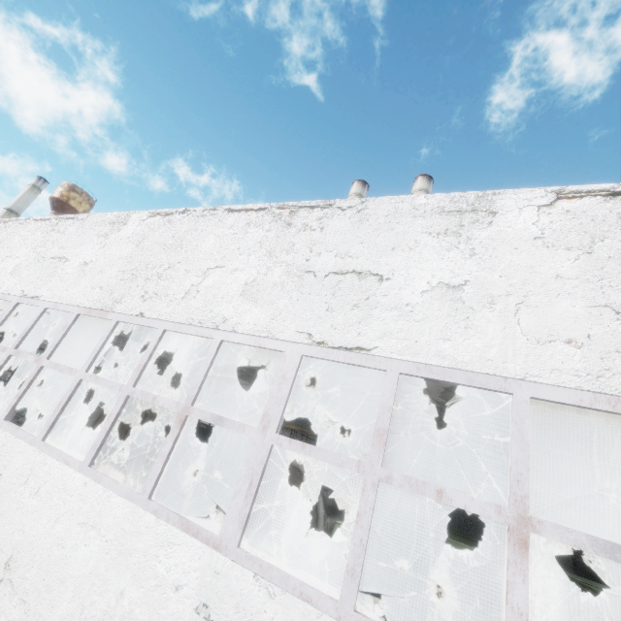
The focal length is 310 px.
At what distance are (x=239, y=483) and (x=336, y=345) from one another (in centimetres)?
201

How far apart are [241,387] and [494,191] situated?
22031 mm

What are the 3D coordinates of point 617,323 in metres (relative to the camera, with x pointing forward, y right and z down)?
(3.15, 3.11, 0.13)

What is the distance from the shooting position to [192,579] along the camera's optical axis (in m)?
3.27

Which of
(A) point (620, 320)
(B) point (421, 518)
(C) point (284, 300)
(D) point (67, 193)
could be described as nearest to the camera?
(A) point (620, 320)

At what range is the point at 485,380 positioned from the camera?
3.32m

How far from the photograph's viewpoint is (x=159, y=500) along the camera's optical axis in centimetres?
1352

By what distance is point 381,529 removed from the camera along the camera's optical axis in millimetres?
17766

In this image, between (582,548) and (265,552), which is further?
(265,552)

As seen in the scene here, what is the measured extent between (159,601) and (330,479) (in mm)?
8369

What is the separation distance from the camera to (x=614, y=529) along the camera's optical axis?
13.6m

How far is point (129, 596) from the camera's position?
339 centimetres

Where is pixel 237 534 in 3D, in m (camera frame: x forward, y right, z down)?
(3.38, -0.80, 2.43)

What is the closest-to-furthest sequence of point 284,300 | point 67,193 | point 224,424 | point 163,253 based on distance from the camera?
point 224,424 → point 284,300 → point 163,253 → point 67,193

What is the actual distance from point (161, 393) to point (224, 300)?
33192 millimetres

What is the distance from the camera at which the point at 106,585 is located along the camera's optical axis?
3527 millimetres

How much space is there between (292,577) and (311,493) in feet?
22.5

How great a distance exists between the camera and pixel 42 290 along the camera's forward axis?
7.48m

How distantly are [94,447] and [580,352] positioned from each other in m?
6.32

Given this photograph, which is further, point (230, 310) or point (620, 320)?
point (230, 310)

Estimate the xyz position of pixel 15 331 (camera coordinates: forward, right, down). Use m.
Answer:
(43.16, -41.07, 2.90)

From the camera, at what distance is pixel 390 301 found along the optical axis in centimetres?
415

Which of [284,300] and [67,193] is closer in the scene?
[284,300]
